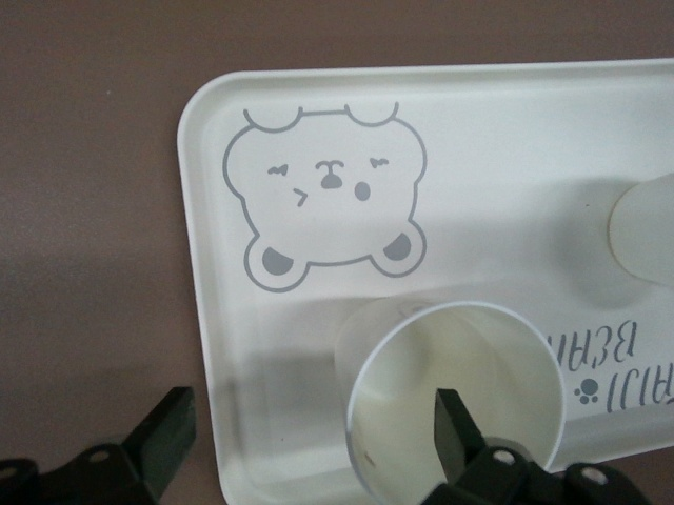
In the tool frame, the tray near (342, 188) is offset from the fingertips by 11 mm to the right, 93 mm up and 50 mm forward.
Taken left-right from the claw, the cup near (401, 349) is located 42 mm to the right.
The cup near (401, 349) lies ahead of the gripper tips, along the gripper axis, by 50 mm.
